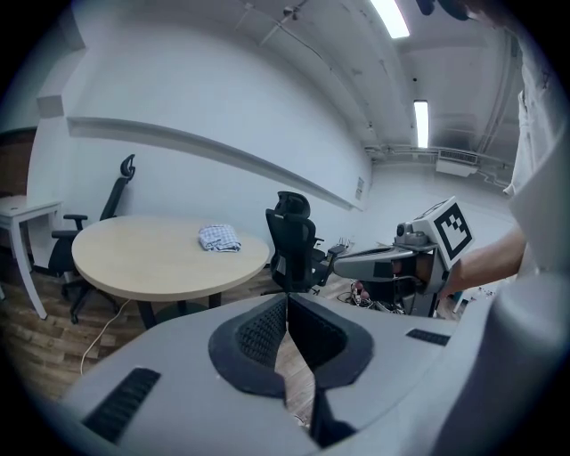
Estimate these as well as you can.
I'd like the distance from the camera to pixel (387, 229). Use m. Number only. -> 3.074
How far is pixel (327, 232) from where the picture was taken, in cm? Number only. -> 281.1
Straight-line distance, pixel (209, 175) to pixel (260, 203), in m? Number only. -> 0.702
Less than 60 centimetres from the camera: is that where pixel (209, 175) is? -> Nope.
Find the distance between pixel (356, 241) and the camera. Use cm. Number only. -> 373.9
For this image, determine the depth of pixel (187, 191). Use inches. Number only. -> 45.4
